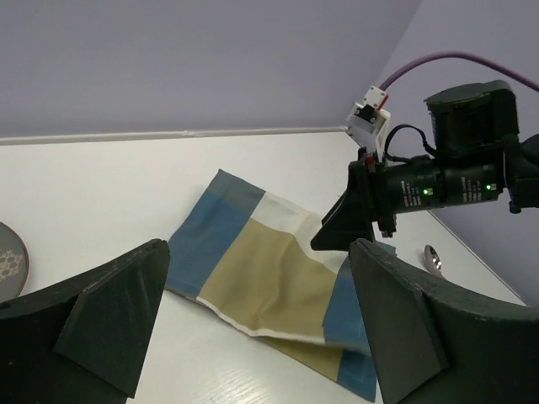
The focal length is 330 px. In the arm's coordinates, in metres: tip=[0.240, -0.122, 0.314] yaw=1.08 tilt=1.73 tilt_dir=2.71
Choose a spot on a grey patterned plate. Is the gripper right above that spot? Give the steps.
Grey patterned plate: at (13, 254)
Where the gripper would land: below the picture
Error right in the picture ≈ -0.244 m
Error up in the picture ≈ 0.167 m
Picture right, in the arm's axes = (cos(yaw), sin(yaw)) = (cos(1.08), sin(1.08)) = (0.471, 0.882)
Picture up, in the arm's axes = (-sin(yaw), cos(yaw)) = (-0.882, 0.471)
Move = error right · picture right + error up · picture up = -0.244 · (0.471, 0.882) + 0.167 · (-0.882, 0.471) = (-0.262, -0.137) m
New position = tip + move = (0.240, -0.122) + (-0.262, -0.137) = (-0.022, -0.259) m
Distance to move = √((-0.262)² + (-0.137)²) = 0.296 m
Lined up (within 0.02 m)? 0.296 ≥ 0.02, so no
